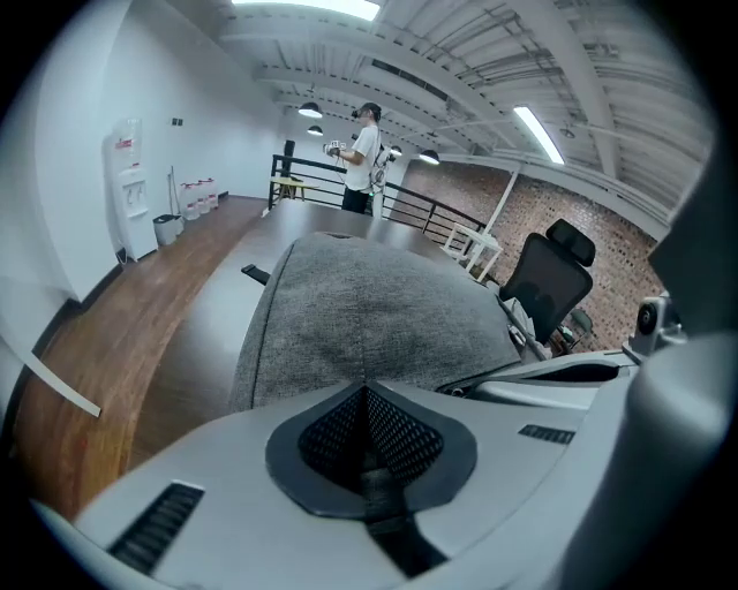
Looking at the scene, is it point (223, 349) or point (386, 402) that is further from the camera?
point (223, 349)

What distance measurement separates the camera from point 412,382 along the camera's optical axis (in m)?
0.109

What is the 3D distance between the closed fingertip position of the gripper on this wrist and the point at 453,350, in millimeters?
62

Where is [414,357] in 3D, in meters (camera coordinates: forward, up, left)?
(0.114, -0.044, -0.034)

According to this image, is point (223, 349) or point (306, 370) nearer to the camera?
point (306, 370)

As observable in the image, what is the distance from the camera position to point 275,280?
0.454ft

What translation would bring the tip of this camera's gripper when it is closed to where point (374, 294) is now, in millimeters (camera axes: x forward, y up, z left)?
(22, 54, 1)

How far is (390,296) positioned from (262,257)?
0.313m

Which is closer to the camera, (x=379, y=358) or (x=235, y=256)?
(x=379, y=358)

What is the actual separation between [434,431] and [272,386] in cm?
9.3

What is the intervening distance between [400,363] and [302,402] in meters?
0.066

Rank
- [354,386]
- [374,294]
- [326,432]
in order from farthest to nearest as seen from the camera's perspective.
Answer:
1. [374,294]
2. [354,386]
3. [326,432]

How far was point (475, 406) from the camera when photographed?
0.199 feet

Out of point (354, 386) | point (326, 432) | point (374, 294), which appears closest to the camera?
point (326, 432)

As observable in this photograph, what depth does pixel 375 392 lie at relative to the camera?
85 millimetres

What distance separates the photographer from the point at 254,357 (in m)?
0.100

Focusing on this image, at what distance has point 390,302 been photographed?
0.131 metres

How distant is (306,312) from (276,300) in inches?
1.14

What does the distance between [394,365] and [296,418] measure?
69mm

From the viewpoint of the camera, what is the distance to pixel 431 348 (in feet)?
0.390

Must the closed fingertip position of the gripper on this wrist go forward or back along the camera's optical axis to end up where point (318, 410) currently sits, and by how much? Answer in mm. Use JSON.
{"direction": "back", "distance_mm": 42}

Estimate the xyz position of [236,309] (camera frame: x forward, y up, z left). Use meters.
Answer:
(0.212, -0.020, 0.181)

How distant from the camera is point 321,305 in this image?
12.2cm

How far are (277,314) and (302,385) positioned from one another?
0.054m

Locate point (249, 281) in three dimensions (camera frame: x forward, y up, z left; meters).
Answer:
(0.260, 0.024, 0.195)

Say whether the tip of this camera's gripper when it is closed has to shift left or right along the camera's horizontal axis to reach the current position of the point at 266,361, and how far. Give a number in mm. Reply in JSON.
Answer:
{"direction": "left", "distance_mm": 72}

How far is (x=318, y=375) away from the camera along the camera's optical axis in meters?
0.100
